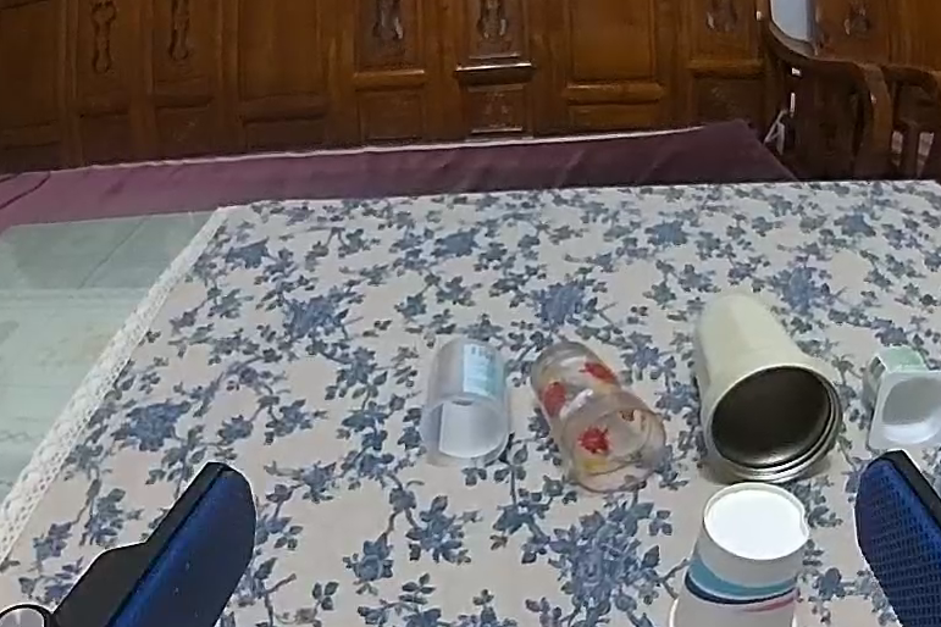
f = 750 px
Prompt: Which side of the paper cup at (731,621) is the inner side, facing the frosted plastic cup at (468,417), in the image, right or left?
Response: Left

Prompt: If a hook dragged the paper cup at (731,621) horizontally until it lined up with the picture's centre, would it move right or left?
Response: Left

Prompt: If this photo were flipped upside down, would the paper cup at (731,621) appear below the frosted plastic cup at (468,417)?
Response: No

